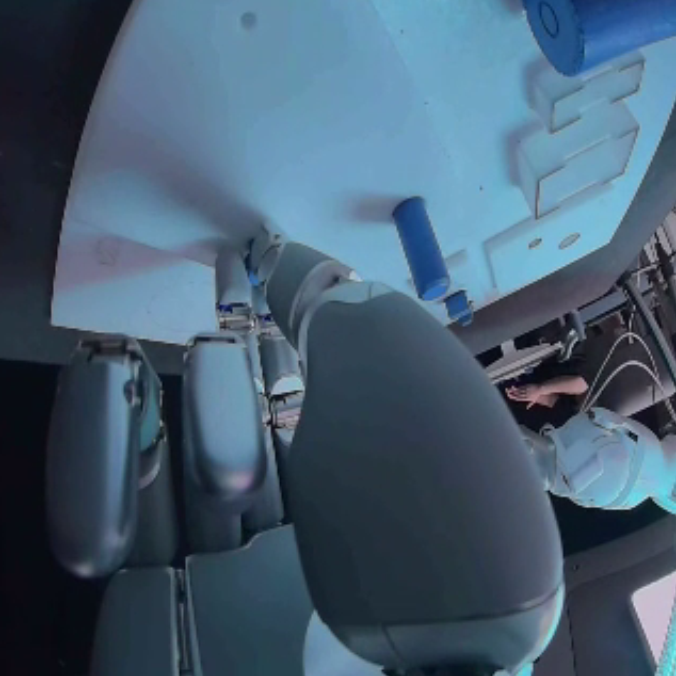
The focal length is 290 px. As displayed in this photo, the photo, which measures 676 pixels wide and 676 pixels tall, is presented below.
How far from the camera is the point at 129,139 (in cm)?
6.9

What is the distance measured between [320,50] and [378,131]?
3.8 cm

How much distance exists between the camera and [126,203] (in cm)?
8.7

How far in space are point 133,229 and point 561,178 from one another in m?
0.21

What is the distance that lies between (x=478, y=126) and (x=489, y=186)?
0.04 m

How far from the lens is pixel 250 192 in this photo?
10.7 cm

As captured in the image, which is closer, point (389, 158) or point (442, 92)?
point (442, 92)

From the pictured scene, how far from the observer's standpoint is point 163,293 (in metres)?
0.15

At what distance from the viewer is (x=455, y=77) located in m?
0.09

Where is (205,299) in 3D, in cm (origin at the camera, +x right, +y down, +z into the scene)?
(-8.5, -2.0, 17.2)

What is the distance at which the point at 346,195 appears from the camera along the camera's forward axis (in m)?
0.12

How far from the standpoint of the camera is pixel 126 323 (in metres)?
0.16

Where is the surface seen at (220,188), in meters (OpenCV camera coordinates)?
(-0.045, -0.047, 0.100)

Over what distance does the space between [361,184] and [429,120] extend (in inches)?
1.48

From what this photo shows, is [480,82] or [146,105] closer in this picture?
[146,105]

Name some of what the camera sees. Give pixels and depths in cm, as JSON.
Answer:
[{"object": "short blue peg", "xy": [423, 248], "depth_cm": 12.0}]

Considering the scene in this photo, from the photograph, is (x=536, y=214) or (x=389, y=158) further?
(x=536, y=214)

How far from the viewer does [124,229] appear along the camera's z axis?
3.79 inches
